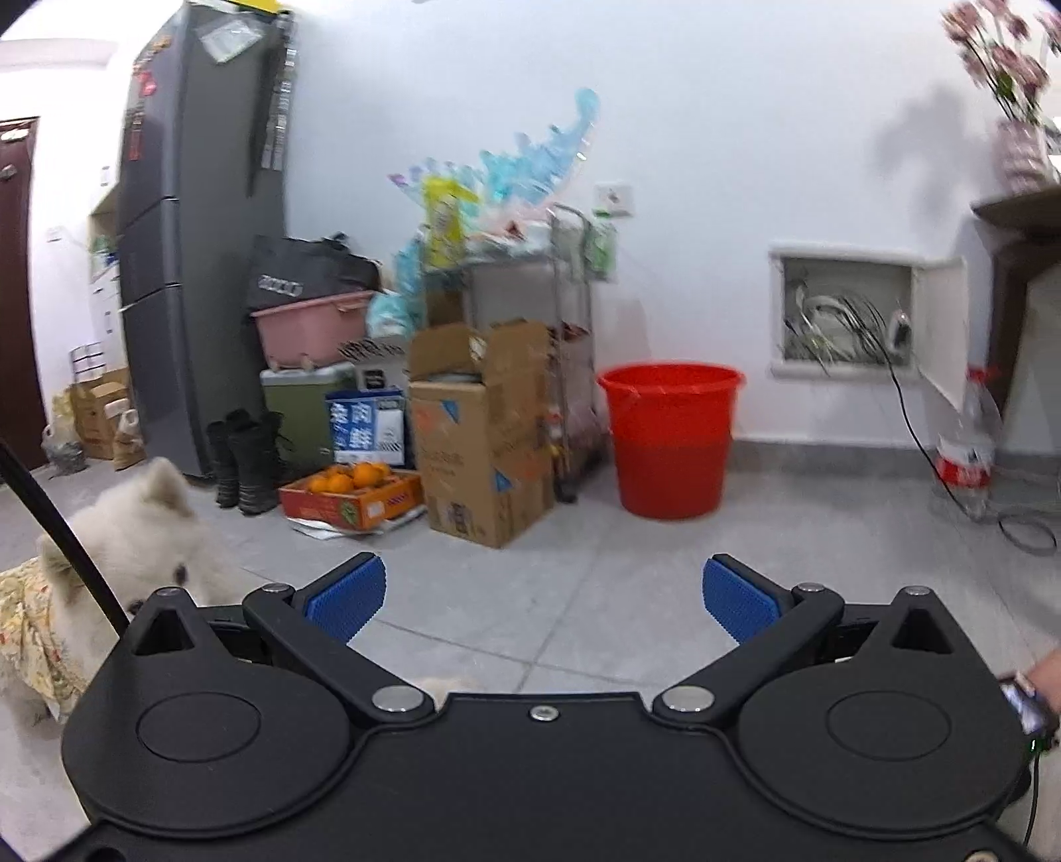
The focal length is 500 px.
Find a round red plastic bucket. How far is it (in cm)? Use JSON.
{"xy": [670, 438], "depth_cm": 94.6}
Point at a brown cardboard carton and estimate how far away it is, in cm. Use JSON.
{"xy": [485, 451], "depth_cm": 90.1}
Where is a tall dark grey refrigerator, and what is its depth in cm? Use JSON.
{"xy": [193, 219], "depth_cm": 117.7}
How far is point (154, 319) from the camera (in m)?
1.232
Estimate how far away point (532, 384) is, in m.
0.984
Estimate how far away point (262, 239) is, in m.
1.320
